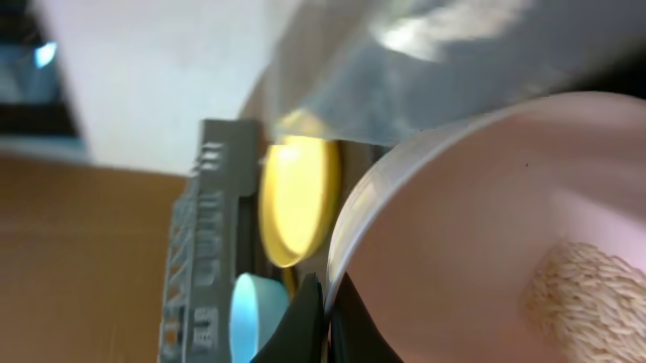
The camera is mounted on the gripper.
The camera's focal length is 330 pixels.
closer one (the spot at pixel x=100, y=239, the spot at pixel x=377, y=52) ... spot at pixel x=377, y=52
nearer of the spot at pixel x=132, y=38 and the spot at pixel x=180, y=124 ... spot at pixel x=132, y=38
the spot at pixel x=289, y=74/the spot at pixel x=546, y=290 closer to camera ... spot at pixel x=546, y=290
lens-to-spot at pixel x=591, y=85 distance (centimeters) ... 13.7
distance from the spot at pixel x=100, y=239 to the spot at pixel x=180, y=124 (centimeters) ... 48.5
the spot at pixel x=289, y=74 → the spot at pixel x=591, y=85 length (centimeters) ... 41.9
